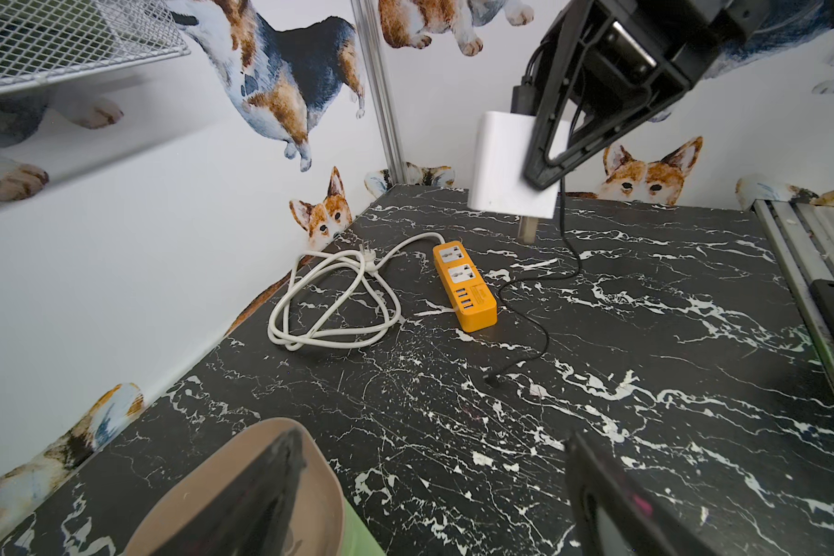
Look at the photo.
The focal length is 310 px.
**How far is the fingertip position from the white charger at pixel (502, 158)? Tell me briefly.**
Measured from the fingertips, the white charger at pixel (502, 158) is 135 mm away.

